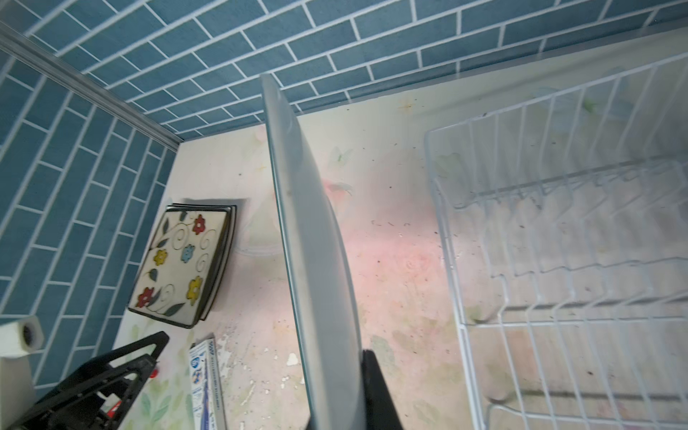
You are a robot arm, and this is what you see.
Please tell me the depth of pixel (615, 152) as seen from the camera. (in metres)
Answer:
around 0.308m
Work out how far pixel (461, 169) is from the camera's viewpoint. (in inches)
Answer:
around 14.8in
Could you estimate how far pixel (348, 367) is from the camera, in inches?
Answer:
around 2.7in
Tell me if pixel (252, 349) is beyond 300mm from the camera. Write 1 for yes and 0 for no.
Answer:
1
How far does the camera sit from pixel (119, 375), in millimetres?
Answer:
around 270mm
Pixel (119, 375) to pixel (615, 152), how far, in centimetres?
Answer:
around 64.4cm
